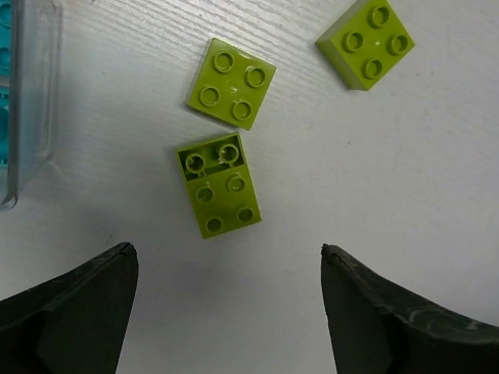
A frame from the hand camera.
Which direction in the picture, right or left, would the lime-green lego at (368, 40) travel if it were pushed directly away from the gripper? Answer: right
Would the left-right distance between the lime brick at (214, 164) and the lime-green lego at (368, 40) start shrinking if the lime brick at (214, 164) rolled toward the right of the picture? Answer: yes
